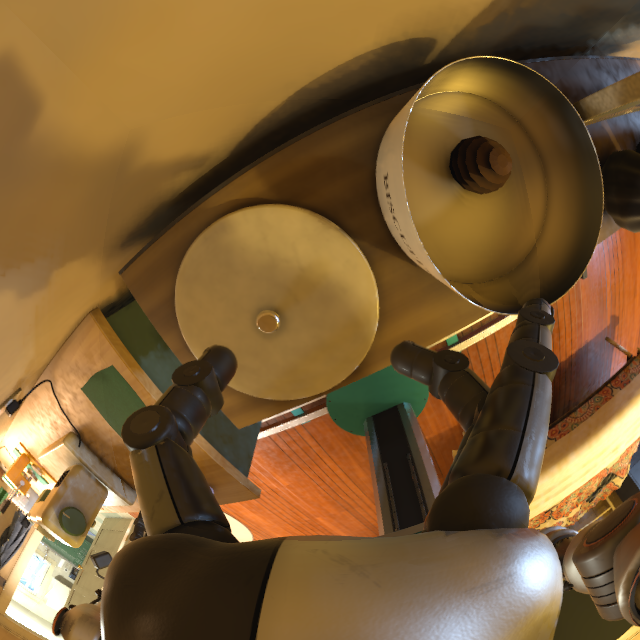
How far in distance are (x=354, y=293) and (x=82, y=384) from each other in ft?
2.163

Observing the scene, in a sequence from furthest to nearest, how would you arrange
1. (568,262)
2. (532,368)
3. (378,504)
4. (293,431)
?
1. (293,431)
2. (378,504)
3. (568,262)
4. (532,368)

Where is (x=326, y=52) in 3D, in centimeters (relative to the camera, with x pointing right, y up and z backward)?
(0.4, 17.1, -12.2)

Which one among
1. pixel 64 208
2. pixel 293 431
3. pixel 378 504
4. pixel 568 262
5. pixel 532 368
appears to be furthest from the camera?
pixel 293 431

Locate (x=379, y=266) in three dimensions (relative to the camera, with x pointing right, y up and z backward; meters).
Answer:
(0.055, 0.049, -0.253)

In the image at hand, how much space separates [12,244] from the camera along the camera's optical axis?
0.088 meters

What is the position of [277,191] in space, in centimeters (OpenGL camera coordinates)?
(-3.7, 11.3, -22.8)

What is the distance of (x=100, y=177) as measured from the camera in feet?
0.384

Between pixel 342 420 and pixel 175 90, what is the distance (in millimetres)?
1197

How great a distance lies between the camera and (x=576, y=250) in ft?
0.572

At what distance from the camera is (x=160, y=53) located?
61 millimetres

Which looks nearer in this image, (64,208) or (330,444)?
(64,208)

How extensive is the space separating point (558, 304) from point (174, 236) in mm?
1754

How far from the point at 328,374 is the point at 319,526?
2465mm

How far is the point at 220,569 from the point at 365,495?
2.196 metres

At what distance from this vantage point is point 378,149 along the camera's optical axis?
0.211 meters

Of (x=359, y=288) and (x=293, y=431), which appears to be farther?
(x=293, y=431)

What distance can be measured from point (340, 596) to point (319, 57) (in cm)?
22.5

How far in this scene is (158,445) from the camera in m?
0.071

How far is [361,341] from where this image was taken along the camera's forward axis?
26.5 centimetres

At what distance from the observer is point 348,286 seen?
244mm

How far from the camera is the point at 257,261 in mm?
235

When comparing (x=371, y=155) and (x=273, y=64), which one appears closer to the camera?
(x=273, y=64)
